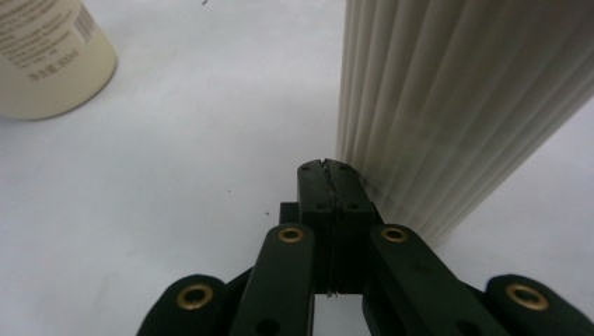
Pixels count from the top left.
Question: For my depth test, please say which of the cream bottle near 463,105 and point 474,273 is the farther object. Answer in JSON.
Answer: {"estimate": "point 474,273"}

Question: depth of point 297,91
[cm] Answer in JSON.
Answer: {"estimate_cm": 17.8}

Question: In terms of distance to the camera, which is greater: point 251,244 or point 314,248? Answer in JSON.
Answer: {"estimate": "point 251,244"}

